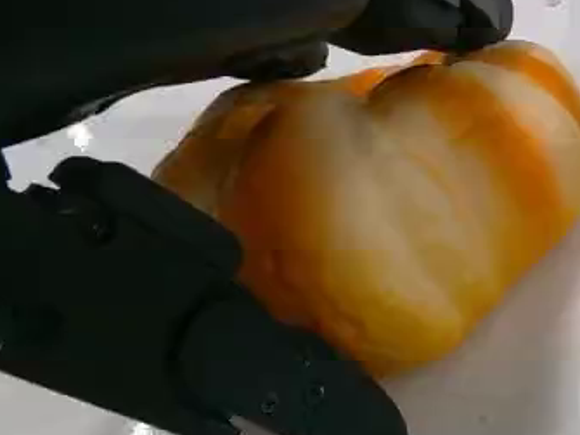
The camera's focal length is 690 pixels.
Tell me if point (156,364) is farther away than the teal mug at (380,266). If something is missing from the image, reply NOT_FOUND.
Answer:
NOT_FOUND
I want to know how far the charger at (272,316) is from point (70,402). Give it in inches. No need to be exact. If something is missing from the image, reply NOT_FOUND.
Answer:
NOT_FOUND
